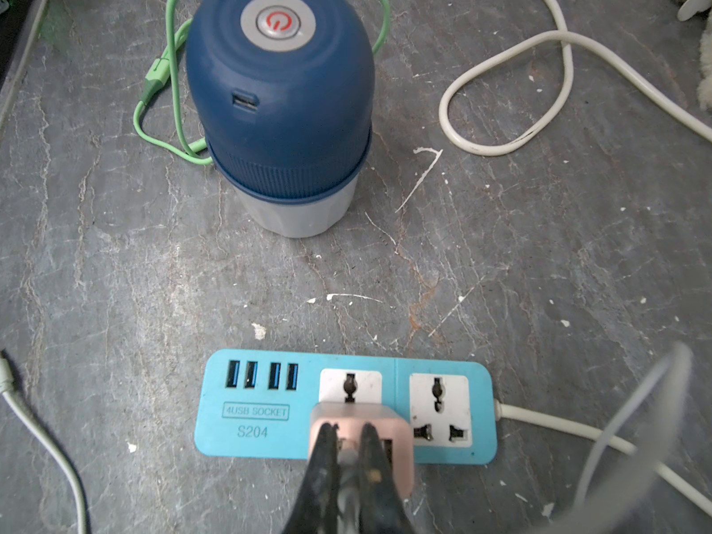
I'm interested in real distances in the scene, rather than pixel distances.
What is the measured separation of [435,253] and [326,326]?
0.308 ft

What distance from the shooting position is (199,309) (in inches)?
7.64

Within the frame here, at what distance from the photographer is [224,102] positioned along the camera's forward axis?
0.378ft

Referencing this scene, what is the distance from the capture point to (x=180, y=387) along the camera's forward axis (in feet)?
0.59

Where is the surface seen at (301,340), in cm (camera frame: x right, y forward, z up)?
(-3.6, 19.5, -4.5)

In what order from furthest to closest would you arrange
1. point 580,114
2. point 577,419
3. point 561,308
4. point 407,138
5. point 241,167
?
point 580,114 → point 407,138 → point 561,308 → point 577,419 → point 241,167

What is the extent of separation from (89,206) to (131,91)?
0.10 meters

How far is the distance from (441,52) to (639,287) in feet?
0.82

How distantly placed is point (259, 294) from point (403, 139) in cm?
16.2

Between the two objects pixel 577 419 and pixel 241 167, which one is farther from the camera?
pixel 577 419

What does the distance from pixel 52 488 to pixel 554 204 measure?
1.223 feet

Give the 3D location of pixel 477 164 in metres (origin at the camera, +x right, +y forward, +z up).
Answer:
(0.100, 0.248, 0.079)

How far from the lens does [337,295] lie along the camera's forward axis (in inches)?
8.10

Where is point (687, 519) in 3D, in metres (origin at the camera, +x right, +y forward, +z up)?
(0.207, 0.188, -0.146)

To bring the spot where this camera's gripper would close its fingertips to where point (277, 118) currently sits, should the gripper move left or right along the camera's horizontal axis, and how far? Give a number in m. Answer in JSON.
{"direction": "left", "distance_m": 0.030}

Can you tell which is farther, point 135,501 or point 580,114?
point 580,114

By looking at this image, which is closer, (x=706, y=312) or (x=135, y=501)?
(x=135, y=501)

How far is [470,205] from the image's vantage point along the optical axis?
0.24 m

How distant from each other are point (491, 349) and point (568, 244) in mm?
105

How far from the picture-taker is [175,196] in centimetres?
21.5

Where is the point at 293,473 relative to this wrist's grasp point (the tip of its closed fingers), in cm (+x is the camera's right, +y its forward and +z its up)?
(-3.6, 7.8, -6.1)

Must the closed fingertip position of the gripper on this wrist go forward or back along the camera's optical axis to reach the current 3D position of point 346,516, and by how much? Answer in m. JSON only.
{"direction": "back", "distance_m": 0.033}

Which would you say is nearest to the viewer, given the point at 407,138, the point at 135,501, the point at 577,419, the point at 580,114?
the point at 135,501

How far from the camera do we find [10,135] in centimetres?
21.6

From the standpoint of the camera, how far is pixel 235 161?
0.451 feet

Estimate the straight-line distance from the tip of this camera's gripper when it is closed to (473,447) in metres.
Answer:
0.10

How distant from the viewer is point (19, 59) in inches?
9.24
